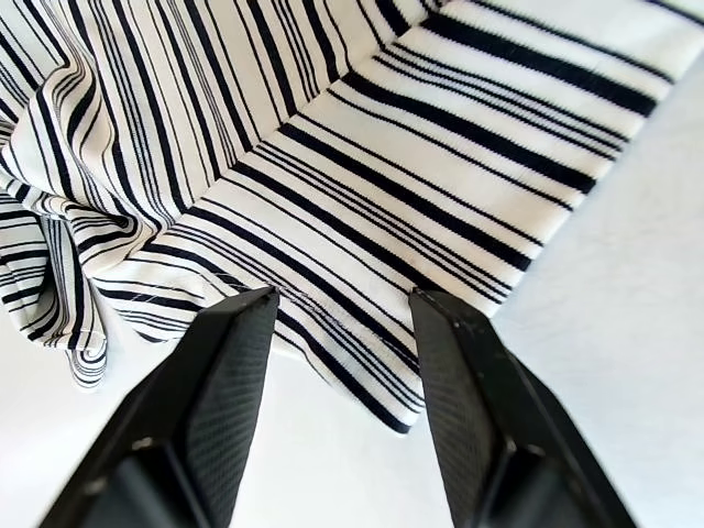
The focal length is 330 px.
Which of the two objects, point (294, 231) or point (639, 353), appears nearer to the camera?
point (639, 353)

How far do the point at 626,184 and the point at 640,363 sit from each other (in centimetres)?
4.6

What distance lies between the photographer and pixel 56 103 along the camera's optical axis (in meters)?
0.15

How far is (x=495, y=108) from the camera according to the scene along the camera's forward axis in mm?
88

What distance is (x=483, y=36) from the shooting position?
0.282 feet

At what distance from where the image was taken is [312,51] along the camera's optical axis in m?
0.11

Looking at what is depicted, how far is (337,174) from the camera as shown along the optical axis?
4.31 inches

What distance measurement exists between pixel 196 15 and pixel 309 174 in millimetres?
71

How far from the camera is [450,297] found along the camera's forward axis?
0.08m

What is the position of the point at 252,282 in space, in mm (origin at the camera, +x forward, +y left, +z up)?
(126, 39, 0)

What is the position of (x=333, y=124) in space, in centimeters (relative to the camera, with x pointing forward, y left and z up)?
(10.9, 0.7, 5.1)

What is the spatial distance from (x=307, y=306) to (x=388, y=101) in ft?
0.23

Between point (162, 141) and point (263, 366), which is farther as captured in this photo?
point (162, 141)

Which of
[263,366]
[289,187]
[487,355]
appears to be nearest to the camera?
[487,355]

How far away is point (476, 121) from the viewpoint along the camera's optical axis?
9.0 centimetres

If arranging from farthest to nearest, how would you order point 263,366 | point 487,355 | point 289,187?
point 289,187, point 263,366, point 487,355

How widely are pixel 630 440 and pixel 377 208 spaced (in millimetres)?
96

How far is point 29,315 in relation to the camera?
8.24 inches

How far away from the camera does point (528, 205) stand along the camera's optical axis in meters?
0.09

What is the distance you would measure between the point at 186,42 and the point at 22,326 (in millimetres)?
211

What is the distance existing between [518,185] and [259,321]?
0.08 metres

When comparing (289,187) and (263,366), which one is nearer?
(263,366)

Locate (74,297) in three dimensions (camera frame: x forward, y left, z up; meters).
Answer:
(0.185, 0.156, -0.008)
